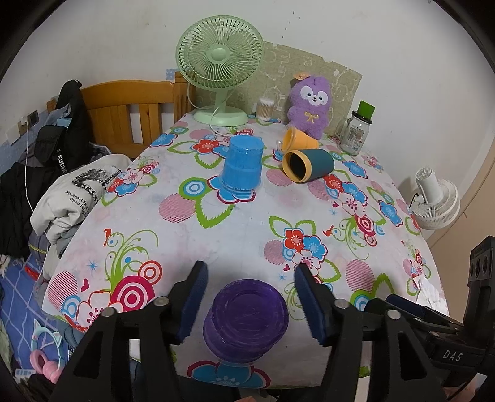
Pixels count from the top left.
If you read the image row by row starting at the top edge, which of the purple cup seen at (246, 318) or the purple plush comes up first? the purple plush
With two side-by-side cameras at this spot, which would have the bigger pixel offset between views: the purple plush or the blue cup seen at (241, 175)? the blue cup
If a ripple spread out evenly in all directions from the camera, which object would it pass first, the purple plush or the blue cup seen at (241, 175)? the blue cup
